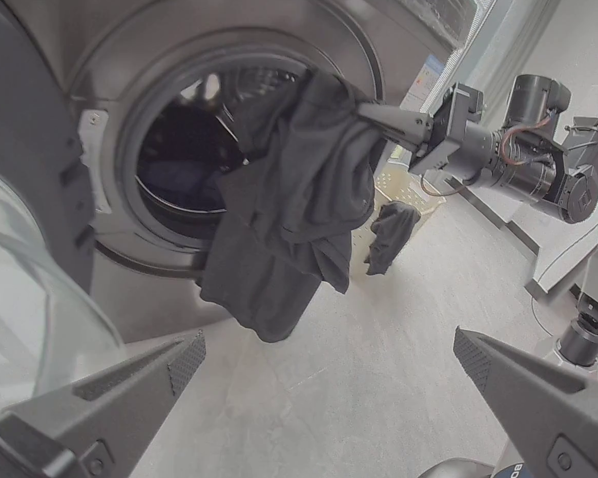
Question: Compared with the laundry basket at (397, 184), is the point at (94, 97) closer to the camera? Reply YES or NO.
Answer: YES

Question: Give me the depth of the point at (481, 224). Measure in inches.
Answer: 75 in

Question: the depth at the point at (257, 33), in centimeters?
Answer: 21 cm

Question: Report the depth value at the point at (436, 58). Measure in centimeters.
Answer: 32 cm

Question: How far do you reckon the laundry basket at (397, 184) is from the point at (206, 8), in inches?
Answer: 39 in

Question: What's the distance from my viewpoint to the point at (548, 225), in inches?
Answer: 71 in

